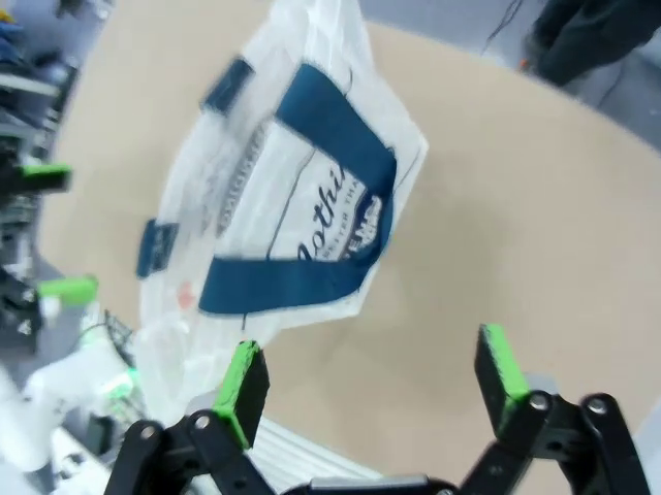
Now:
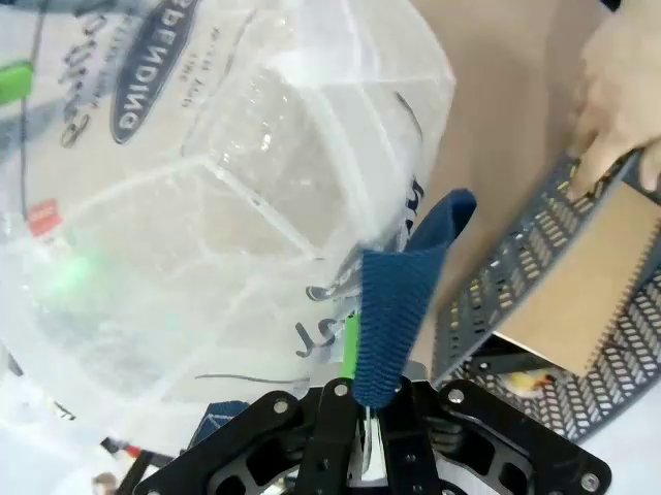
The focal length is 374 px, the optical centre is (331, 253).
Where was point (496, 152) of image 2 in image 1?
[483, 222]
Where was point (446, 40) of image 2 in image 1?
[430, 143]
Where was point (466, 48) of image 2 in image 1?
[445, 147]
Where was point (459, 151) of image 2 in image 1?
[454, 227]
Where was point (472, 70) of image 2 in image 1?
[453, 162]
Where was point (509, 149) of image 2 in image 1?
[493, 217]
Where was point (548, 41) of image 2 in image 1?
[505, 126]
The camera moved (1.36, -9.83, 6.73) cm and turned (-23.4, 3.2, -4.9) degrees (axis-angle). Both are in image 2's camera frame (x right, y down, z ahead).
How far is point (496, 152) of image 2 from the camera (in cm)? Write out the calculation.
Match in image 1: (483, 222)
Lens distortion: too large to triangulate
Estimated depth ≈ 33.5 cm
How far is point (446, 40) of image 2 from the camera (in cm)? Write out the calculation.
Match in image 1: (430, 143)
Lens distortion: too large to triangulate
Estimated depth ≈ 29.7 cm
